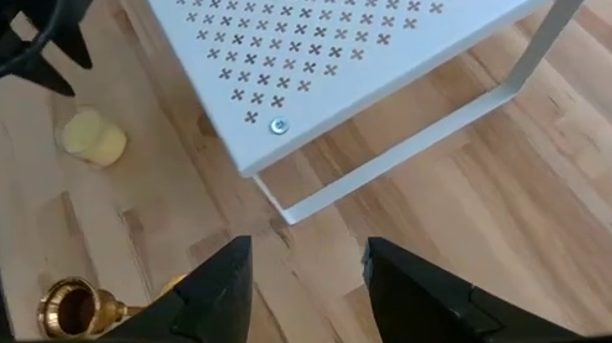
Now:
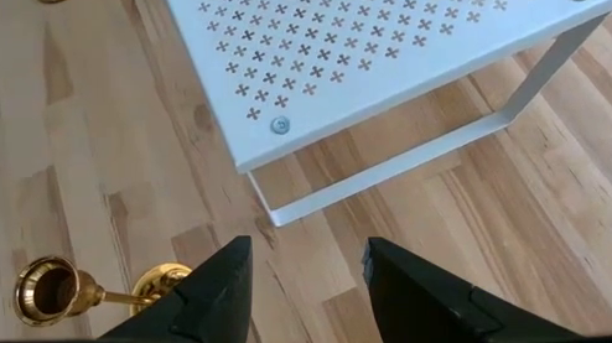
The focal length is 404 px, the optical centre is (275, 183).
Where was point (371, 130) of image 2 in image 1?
[375, 118]
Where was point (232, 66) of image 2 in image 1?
[225, 72]
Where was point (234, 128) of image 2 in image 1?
[233, 133]
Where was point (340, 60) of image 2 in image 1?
[331, 52]
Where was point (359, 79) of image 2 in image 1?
[354, 69]
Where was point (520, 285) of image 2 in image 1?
[545, 256]
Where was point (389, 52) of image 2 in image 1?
[381, 39]
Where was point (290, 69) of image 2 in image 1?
[283, 68]
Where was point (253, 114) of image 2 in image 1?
[251, 117]
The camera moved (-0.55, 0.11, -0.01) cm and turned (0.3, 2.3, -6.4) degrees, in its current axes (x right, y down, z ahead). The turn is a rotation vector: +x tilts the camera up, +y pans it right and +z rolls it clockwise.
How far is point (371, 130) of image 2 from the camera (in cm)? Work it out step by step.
In image 1: (375, 118)
Lens distortion: small
With the camera's turn undone = (375, 118) rotated by (-0.3, -2.3, 6.4) degrees = (364, 131)
Parallax in x = 364 - 371 = -7 px, too small to triangulate
Estimated depth ≈ 36.8 cm
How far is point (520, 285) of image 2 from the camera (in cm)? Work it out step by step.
In image 1: (545, 256)
Lens distortion: small
With the camera's turn undone = (545, 256) rotated by (-0.3, -2.3, 6.4) degrees = (513, 284)
Parallax in x = 513 - 520 = -7 px, too small to triangulate
Estimated depth ≈ 30.9 cm
